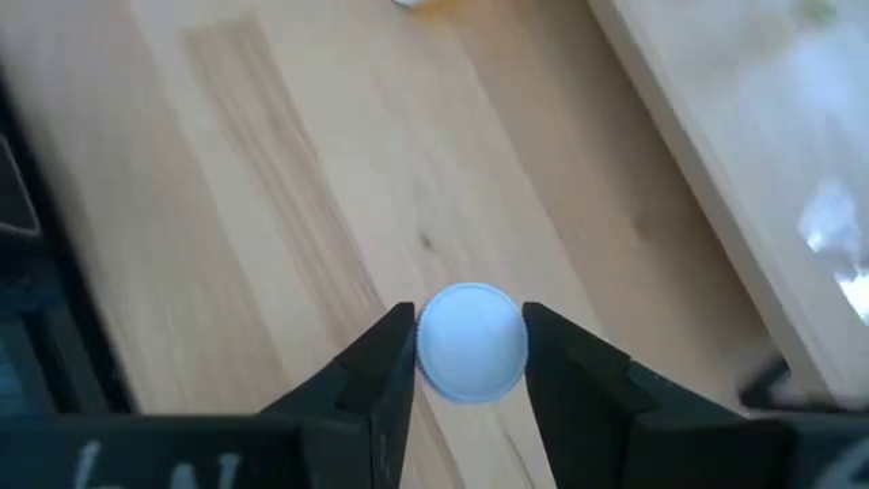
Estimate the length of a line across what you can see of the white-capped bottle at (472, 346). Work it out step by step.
True size ~ 2.6 cm
Edge pixels: (472, 283), (472, 404)
Size in the image = 404 - 283 = 121 px
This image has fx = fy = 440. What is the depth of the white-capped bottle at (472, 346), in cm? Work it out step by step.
Depth = focal length * true size / size in the image = 440 * 2.6 / 121 = 9.5 cm
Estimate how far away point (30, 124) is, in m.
0.172
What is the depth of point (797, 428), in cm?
3.8
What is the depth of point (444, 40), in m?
0.227
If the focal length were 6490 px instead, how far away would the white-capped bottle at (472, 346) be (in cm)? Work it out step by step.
Depth = focal length * true size / size in the image = 6490 * 2.6 / 121 = 139.5 cm
